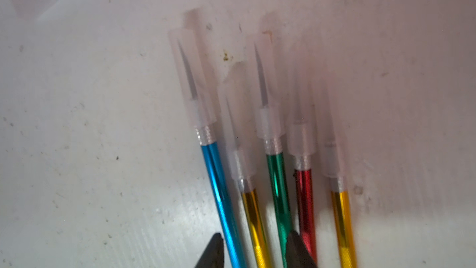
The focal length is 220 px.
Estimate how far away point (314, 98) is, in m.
0.099
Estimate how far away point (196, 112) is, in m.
0.112
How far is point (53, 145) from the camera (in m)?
0.130
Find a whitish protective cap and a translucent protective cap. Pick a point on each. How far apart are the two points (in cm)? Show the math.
Whitish protective cap: pixel (198, 103), depth ≈ 11.1 cm
Translucent protective cap: pixel (302, 143), depth ≈ 10.1 cm
Gap in the image plane ≈ 5.3 cm
Depth gap = 11.1 - 10.1 = 1.0 cm
Straight-line distance = sqrt(gap in the image plane^2 + depth gap^2) = sqrt(5.3^2 + 1.0^2) = 5.4 cm
